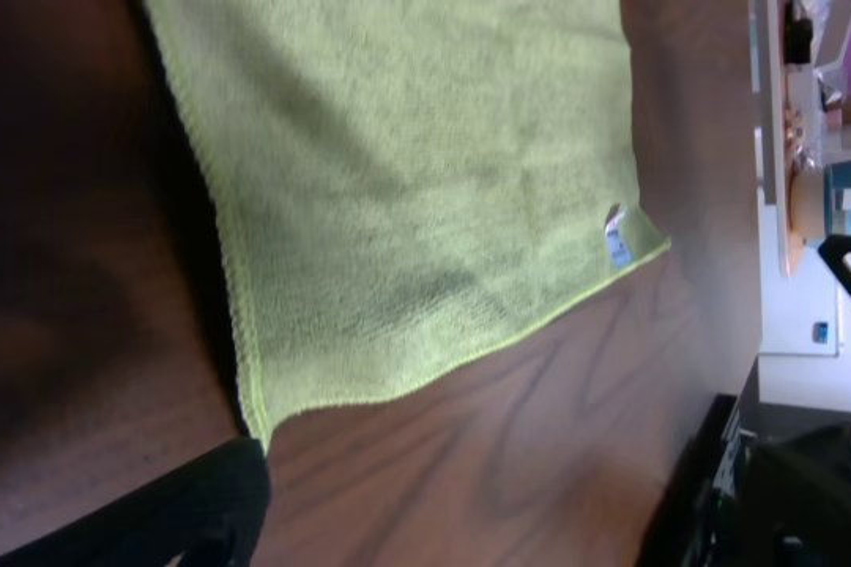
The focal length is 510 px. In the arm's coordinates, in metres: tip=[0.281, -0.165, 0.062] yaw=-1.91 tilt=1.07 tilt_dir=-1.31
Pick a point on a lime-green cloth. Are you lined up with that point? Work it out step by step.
Lime-green cloth: pixel (408, 125)
Spot straight below the gripper: (288, 422)
Offset right in the image: about 0.045 m
Offset up in the image: about 0.092 m
Image right, in the arm's axes = (cos(yaw), sin(yaw)) = (cos(-1.91), sin(-1.91)) = (-0.333, -0.943)
Image up, in the arm's axes = (-sin(yaw), cos(yaw)) = (0.943, -0.333)
Move = offset right * image right + offset up * image up = 0.045 * (-0.333, -0.943) + 0.092 * (0.943, -0.333) = (0.072, -0.073) m
Target = tip + move = (0.281, -0.165) + (0.072, -0.073) = (0.353, -0.238) m
Distance to move = sqrt(0.072^2 + (-0.073)^2) = 0.103 m
Lined up (within 0.02 m)? 0.103 >= 0.02, so no
